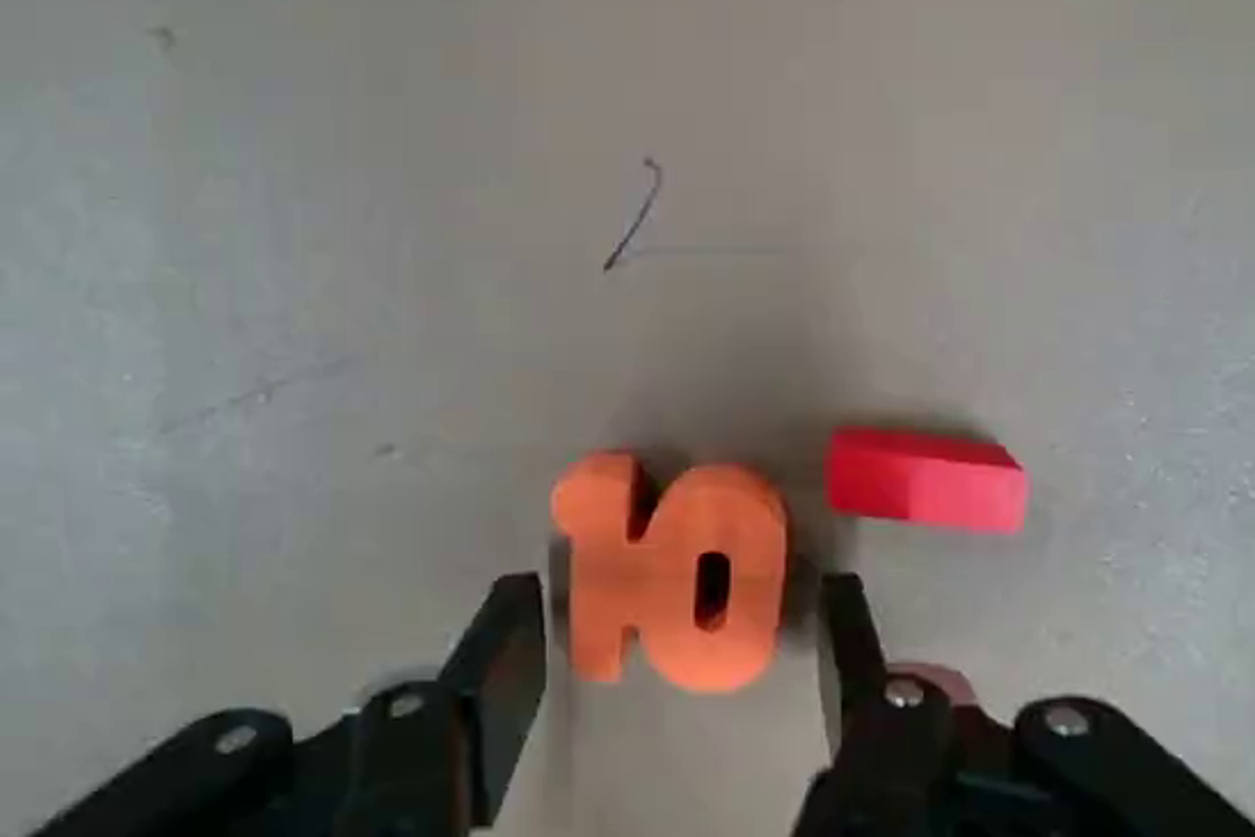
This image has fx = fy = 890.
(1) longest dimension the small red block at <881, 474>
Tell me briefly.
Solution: 3.2 centimetres.
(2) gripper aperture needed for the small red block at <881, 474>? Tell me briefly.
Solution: The small red block at <881, 474>: about 1.4 centimetres.
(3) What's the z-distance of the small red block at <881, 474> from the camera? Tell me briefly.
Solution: Somewhere near 14.3 centimetres.
